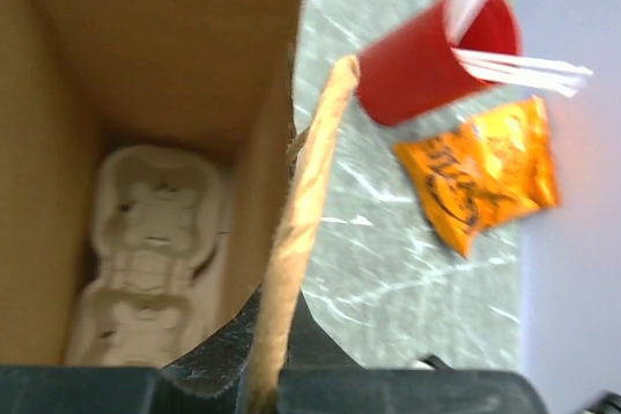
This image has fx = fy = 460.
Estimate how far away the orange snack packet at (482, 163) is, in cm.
62.5
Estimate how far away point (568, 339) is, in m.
0.620
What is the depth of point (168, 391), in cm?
3.7
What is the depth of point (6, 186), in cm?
18.1
